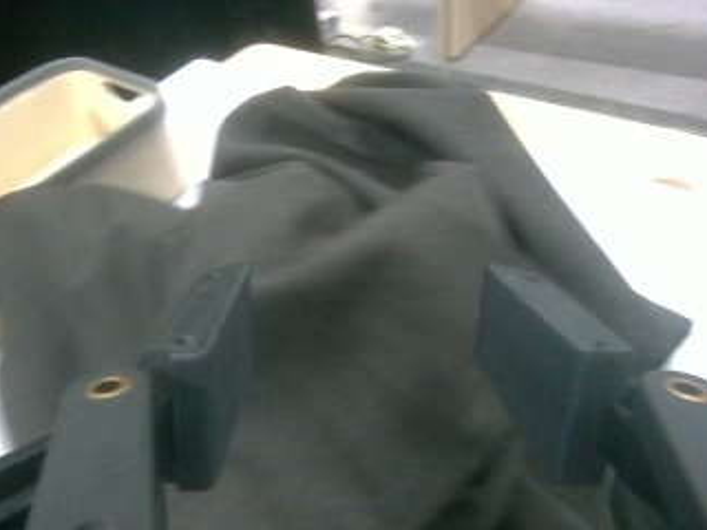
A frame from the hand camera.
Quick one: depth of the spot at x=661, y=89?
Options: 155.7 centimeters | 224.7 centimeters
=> 155.7 centimeters
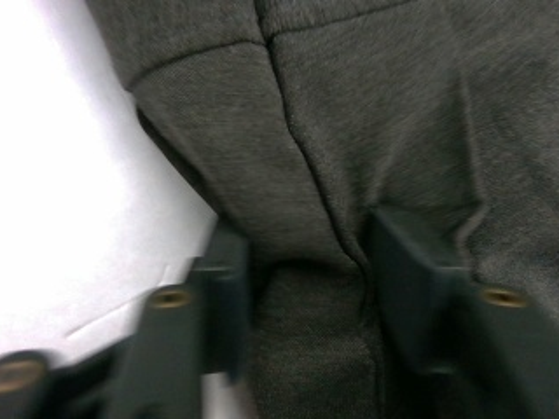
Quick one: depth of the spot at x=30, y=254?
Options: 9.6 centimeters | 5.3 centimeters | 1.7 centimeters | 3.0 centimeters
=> 9.6 centimeters
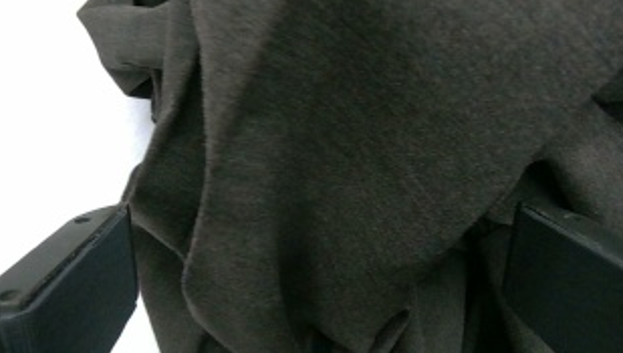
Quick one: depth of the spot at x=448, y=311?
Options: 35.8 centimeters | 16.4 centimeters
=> 16.4 centimeters
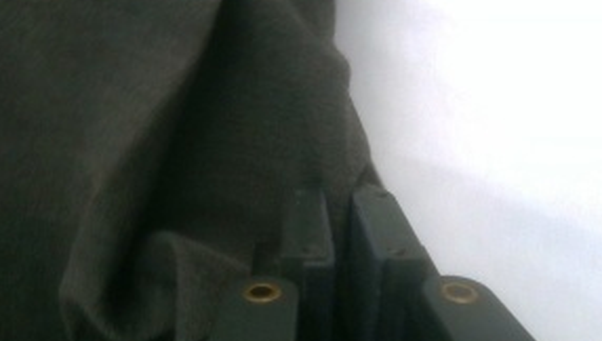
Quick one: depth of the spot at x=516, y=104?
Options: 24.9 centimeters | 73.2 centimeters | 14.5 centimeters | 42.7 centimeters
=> 14.5 centimeters
